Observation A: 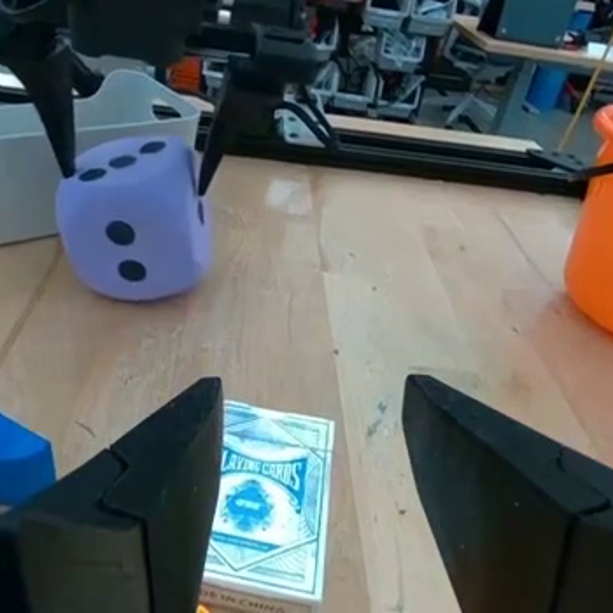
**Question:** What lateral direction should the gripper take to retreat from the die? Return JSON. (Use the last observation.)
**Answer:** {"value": "right"}

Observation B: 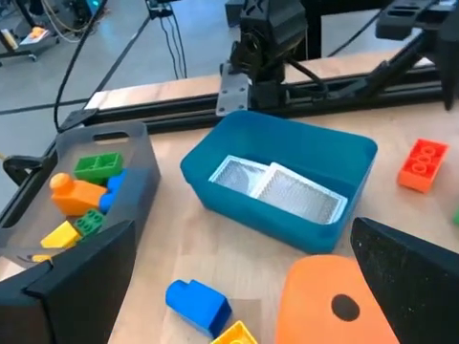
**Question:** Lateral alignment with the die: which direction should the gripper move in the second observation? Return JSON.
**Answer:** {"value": "right"}

